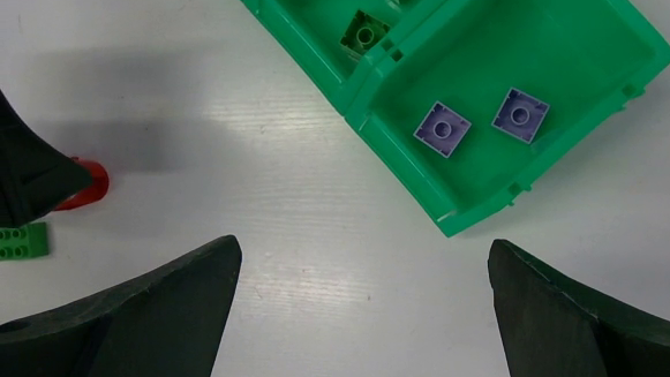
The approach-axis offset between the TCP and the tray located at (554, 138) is 12.7 centimeters.
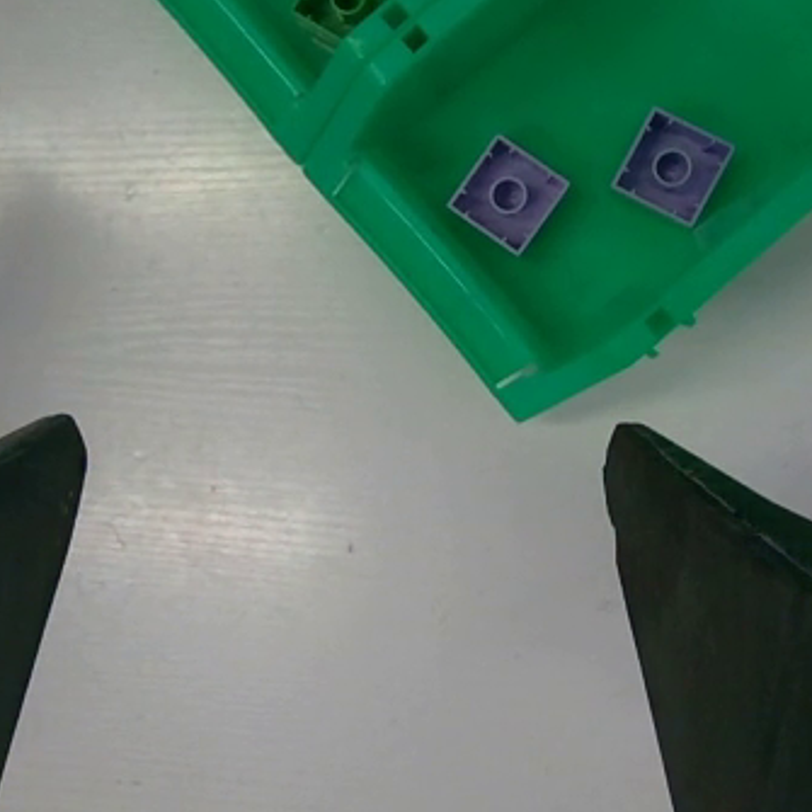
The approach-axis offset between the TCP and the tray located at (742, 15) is 22.0 centimeters.
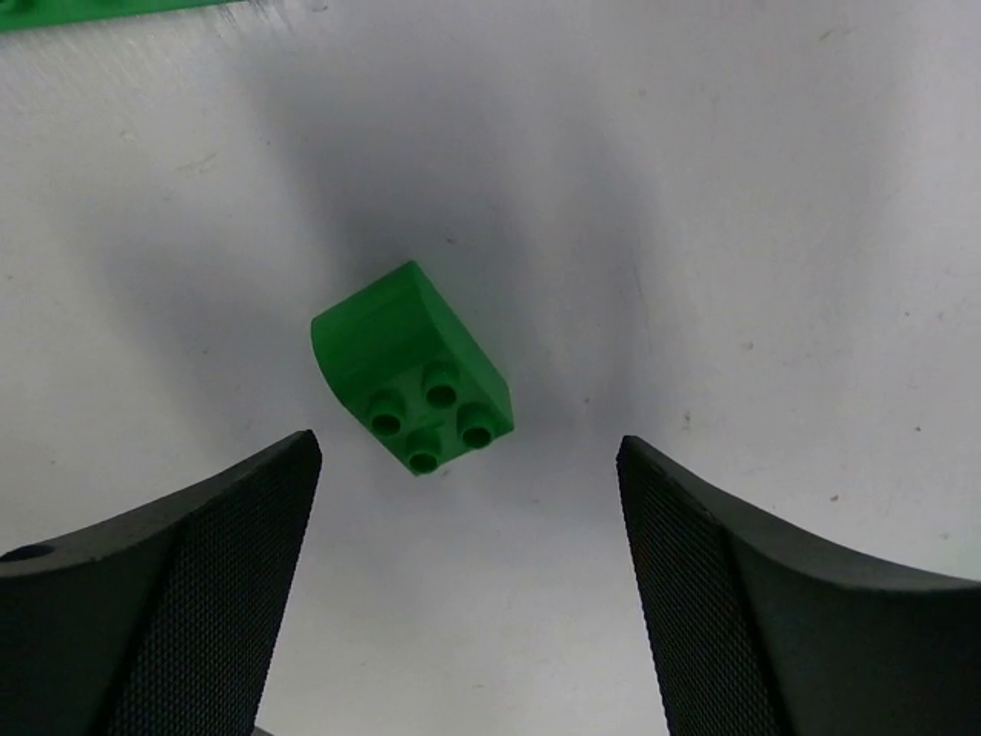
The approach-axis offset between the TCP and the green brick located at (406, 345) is 1.1 centimeters.
